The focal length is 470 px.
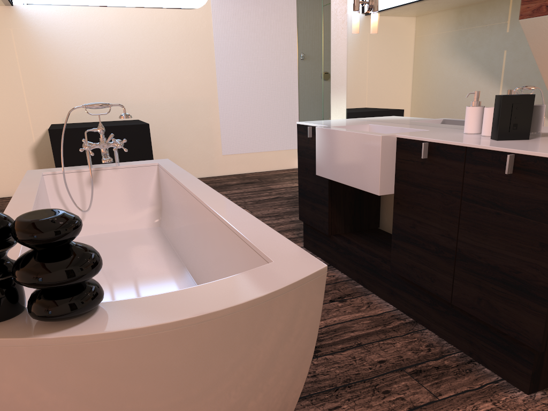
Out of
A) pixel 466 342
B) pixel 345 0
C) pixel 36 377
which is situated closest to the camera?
pixel 36 377

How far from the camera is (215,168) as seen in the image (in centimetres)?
599

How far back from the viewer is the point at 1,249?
0.86 meters

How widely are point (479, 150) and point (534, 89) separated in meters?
0.43

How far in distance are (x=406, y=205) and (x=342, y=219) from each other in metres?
0.77

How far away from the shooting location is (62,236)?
833 mm

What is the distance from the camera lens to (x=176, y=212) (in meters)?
2.40

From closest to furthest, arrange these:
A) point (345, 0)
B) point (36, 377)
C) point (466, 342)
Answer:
point (36, 377), point (466, 342), point (345, 0)

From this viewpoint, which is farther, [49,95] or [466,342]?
[49,95]

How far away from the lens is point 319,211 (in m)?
2.89

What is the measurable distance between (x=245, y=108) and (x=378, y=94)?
338 cm

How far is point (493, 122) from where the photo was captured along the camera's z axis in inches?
69.7

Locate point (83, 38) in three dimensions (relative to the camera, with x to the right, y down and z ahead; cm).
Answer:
(-203, -199, 507)

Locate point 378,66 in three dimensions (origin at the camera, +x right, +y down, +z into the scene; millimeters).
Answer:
(600, -911, 2736)

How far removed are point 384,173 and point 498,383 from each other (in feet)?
3.12

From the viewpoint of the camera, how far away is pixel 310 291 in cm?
111

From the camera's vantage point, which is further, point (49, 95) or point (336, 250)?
point (49, 95)

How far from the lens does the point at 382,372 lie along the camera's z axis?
6.03 ft

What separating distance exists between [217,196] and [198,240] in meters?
0.22

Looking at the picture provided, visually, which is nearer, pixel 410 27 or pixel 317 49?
pixel 410 27

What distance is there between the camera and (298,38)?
19.4ft

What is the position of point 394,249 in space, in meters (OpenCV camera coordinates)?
(0.57, 0.12, 2.22)

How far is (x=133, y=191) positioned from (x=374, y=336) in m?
1.60
